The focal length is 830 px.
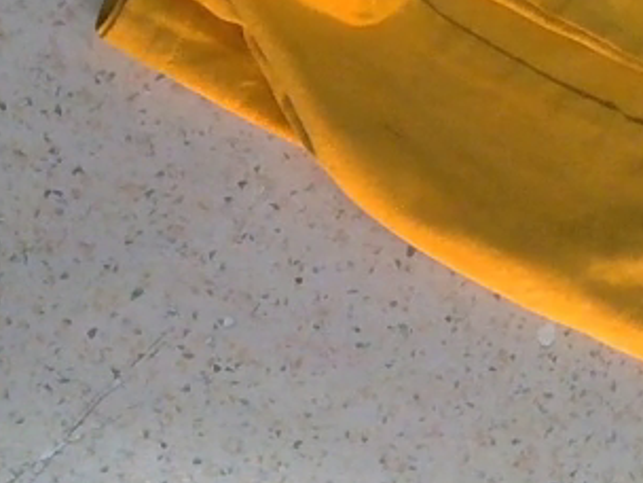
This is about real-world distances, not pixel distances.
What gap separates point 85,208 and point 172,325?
48 mm

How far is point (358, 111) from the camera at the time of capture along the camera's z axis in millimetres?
261

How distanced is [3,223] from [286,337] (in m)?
0.10

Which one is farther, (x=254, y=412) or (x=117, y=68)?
(x=254, y=412)

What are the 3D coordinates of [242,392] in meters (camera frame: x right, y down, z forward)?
(-0.027, 0.050, 0.283)

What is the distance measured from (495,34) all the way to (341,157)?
77mm

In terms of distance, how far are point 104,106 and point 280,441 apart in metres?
0.13

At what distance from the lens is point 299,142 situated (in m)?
0.27

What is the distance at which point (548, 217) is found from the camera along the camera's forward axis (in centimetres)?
29.2

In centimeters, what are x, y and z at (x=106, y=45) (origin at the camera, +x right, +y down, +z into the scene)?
(-6.8, -6.1, 25.1)

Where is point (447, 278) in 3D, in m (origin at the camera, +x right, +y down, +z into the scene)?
(0.044, 0.012, 0.297)

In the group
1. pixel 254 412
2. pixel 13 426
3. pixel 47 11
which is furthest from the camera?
pixel 254 412

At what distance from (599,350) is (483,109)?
0.340ft

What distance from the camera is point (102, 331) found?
0.876ft

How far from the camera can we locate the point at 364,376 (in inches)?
11.59

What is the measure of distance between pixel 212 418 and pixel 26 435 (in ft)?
0.20

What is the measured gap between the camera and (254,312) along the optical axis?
0.28 meters

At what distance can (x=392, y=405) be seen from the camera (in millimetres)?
299

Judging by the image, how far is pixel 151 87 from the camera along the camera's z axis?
0.26 m

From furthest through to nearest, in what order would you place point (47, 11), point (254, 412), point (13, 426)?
point (254, 412) → point (13, 426) → point (47, 11)

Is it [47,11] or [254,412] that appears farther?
[254,412]

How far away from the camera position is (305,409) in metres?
0.29
